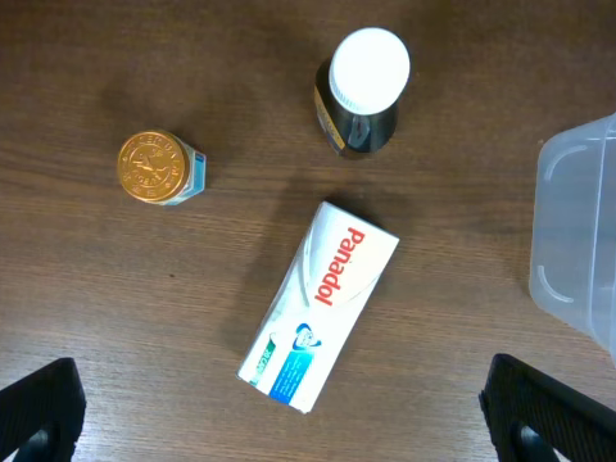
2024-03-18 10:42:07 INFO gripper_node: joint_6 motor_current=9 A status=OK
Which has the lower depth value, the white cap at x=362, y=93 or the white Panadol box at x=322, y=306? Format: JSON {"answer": "white cap"}
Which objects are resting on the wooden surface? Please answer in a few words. Panadol box, gold-lidded jar, white-capped bottle, translucent plastic container
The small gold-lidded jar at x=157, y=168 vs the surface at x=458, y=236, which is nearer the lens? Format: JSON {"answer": "small gold-lidded jar at x=157, y=168"}
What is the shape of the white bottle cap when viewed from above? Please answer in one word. Round
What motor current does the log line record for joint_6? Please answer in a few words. 9 A
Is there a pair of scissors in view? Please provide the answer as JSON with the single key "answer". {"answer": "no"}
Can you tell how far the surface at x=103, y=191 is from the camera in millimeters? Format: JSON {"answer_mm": 276}
